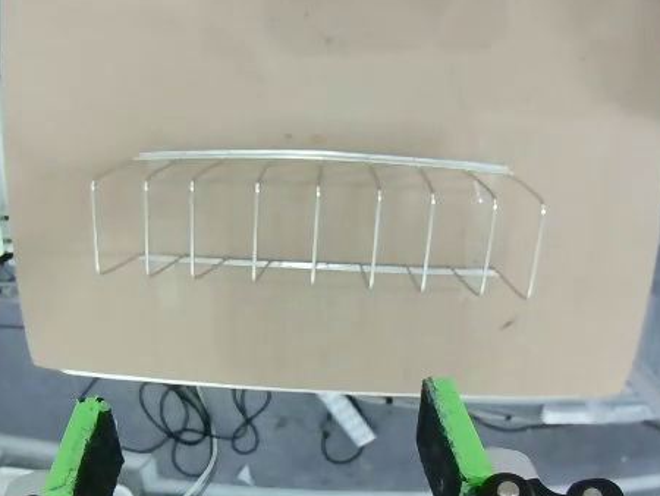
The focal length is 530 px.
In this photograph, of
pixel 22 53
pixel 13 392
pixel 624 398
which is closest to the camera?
pixel 22 53

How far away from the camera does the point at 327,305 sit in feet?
1.469

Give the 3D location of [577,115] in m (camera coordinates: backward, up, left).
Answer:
(-0.404, 0.112, -0.206)

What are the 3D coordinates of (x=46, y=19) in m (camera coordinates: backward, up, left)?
(-0.389, 0.204, 0.240)

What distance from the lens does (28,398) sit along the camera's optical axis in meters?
1.497

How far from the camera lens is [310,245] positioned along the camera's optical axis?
43.5cm

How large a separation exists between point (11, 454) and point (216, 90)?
1.772 meters

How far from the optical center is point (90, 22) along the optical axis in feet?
1.281

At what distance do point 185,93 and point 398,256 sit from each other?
0.712ft

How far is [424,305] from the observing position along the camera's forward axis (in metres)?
0.447

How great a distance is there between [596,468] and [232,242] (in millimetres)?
1636

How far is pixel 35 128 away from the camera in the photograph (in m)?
0.413

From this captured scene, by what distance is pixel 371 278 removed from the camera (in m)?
0.433

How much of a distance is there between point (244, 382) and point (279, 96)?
251 millimetres

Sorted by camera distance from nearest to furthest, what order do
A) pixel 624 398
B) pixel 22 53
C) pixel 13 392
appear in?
1. pixel 22 53
2. pixel 624 398
3. pixel 13 392

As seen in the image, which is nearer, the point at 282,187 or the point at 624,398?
the point at 282,187

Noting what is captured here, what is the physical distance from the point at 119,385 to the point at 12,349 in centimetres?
37.8

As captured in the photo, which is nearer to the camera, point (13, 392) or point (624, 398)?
point (624, 398)

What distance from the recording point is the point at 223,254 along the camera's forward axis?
43.8 cm

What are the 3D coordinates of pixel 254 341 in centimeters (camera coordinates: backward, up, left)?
(-45.8, -8.1, 6.5)

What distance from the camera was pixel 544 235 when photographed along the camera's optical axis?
1.411 ft

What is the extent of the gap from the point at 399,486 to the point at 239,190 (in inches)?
55.26
